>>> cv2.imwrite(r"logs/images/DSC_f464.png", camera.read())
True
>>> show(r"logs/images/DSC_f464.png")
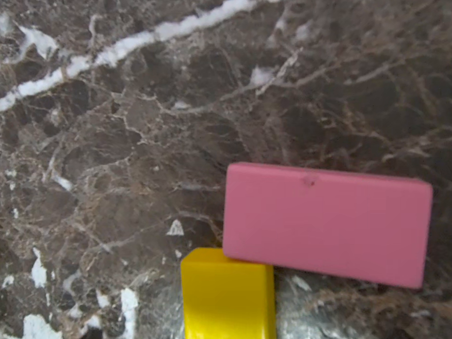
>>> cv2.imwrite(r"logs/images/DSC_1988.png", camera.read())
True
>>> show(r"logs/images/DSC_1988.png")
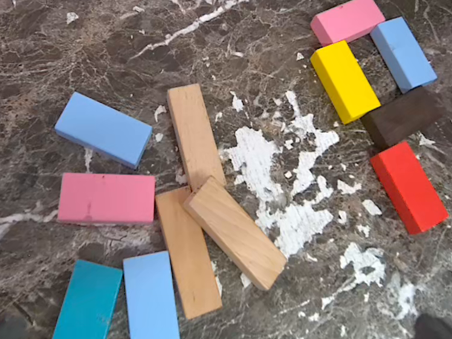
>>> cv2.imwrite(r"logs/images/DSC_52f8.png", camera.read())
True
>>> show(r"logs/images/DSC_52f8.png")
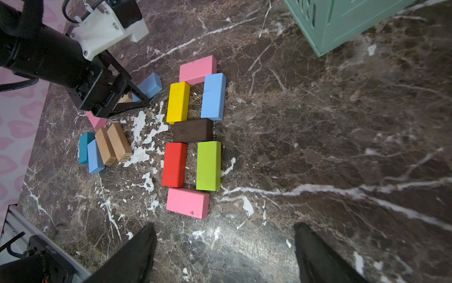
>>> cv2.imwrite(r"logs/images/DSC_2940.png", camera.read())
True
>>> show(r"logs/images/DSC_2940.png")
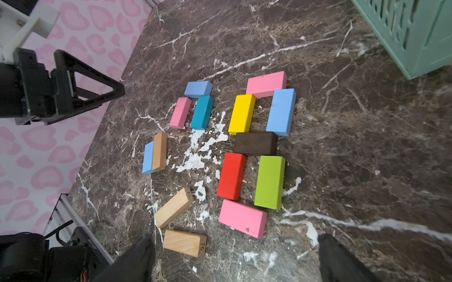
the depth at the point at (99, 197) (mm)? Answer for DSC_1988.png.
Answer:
About 269 mm from the camera.
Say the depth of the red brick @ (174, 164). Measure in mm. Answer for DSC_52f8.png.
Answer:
That's 233 mm.
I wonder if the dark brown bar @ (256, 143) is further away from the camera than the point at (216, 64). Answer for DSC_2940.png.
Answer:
no
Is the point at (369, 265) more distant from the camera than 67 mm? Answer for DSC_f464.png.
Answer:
yes
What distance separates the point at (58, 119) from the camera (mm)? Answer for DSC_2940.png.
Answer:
Maybe 238 mm.
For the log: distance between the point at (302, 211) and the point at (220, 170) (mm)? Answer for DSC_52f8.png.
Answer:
It comes to 105 mm.
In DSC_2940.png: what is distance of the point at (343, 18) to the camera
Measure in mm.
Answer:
Close to 253 mm.
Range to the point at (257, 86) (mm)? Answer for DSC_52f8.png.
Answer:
Roughly 212 mm.
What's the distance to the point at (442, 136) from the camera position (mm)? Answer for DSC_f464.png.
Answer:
Around 98 mm.
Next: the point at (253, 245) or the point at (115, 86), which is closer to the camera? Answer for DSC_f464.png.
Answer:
The point at (253, 245) is closest.
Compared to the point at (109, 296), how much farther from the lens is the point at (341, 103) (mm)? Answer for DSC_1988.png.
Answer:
Roughly 62 mm.
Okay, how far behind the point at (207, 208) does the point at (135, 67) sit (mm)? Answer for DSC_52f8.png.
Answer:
by 123 mm
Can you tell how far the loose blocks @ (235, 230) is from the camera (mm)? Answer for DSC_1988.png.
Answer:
Maybe 273 mm.
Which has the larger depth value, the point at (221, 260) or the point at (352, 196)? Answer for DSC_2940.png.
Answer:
The point at (221, 260) is the more distant one.
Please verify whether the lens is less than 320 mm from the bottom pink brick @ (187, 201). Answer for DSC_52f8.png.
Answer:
yes
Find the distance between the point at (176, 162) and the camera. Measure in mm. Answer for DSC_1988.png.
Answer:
It's 298 mm away.
